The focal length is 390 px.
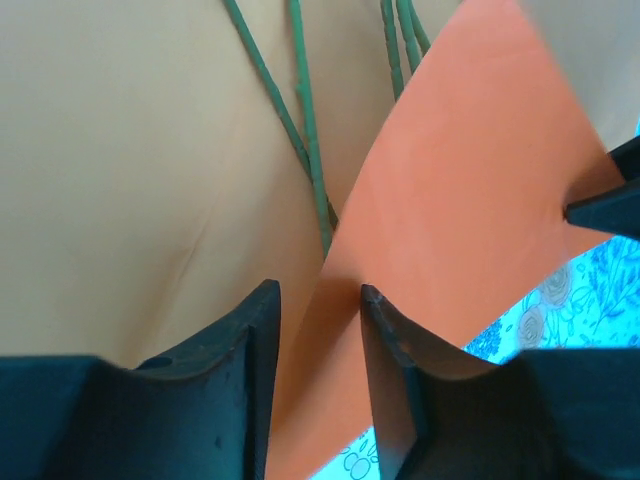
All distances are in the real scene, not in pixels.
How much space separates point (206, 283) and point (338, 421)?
0.077 meters

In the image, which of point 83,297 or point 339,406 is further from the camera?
point 339,406

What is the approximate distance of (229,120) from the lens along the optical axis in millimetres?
158

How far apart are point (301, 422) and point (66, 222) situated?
4.37 inches

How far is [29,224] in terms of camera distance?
0.127m

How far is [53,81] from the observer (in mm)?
130

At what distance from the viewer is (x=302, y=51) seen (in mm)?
171

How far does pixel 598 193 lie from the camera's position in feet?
0.727

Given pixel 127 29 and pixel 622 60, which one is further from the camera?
pixel 622 60

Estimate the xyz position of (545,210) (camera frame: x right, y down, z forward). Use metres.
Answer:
(0.128, -0.017, 0.216)

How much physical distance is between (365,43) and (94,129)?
128 millimetres

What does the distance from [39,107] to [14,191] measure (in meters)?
0.029

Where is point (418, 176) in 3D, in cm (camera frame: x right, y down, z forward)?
(4.1, -2.6, 15.9)

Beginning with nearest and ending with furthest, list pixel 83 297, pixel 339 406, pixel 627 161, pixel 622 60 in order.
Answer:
pixel 83 297 → pixel 339 406 → pixel 627 161 → pixel 622 60

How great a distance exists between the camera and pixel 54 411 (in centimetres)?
3.7

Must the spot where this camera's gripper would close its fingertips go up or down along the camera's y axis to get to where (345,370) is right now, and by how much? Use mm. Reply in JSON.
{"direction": "down", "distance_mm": 31}

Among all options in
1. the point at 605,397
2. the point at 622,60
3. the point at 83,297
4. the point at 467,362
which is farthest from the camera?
the point at 622,60

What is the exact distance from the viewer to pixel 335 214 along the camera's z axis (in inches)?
7.04

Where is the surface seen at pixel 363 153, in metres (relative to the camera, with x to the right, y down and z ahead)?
(0.023, -0.042, 0.188)

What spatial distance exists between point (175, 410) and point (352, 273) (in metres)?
0.094

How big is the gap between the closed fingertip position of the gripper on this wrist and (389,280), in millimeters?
30

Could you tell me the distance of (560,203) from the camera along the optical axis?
0.720 ft

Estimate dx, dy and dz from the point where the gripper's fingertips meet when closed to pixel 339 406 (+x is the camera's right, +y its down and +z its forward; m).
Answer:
(0.008, 0.047, 0.006)

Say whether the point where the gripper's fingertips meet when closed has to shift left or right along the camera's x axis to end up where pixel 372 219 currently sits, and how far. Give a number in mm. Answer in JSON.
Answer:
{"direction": "right", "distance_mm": 20}

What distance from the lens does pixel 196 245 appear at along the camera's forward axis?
0.152 m

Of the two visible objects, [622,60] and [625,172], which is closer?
[625,172]

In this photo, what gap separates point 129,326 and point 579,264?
0.943ft
